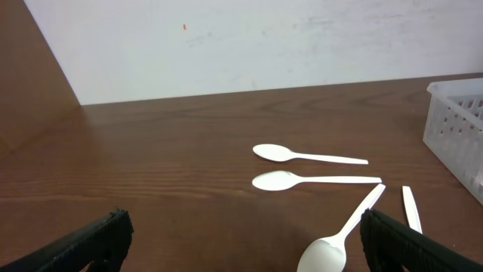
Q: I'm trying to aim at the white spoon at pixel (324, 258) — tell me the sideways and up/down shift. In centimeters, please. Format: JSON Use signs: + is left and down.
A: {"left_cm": -8.1, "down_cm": 14.1}
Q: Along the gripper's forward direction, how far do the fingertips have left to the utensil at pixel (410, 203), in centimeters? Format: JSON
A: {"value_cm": 14.9}
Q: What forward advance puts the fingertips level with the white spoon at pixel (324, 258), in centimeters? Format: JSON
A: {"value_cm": 9.3}
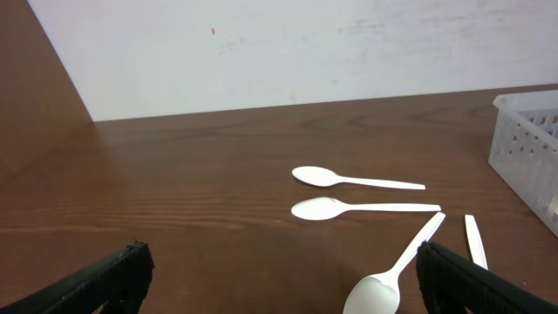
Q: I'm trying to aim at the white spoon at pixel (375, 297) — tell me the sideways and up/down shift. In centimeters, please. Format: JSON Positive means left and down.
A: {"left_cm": -8.1, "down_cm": 14.1}
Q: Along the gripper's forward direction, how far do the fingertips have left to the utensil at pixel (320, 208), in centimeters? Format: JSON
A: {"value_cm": 20.9}
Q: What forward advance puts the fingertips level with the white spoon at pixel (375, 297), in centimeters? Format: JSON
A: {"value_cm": 9.3}
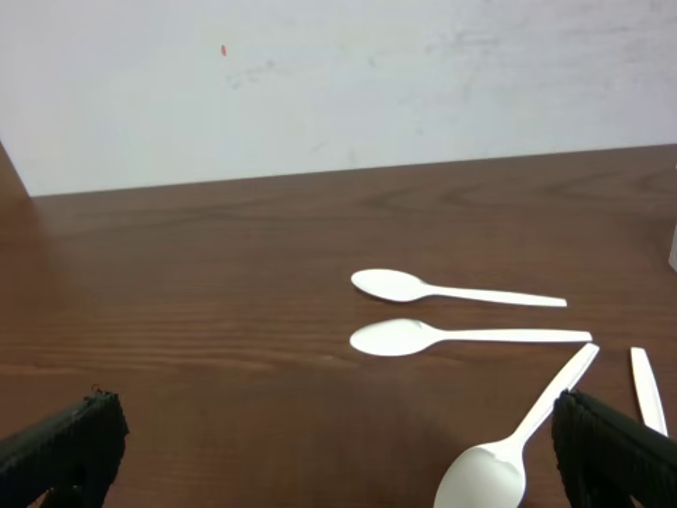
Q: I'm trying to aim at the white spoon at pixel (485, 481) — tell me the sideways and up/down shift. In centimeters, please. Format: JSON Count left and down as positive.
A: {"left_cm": -8.1, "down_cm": 14.1}
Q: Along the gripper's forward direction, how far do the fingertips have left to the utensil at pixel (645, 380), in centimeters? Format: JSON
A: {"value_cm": 15.0}
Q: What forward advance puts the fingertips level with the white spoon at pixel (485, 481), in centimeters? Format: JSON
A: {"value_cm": 9.3}
